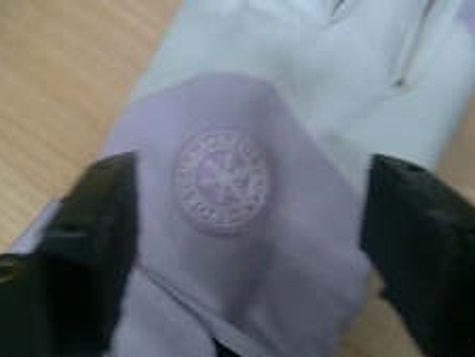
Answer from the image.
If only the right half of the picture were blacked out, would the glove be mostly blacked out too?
Yes
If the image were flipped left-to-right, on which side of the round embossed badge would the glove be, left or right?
Left
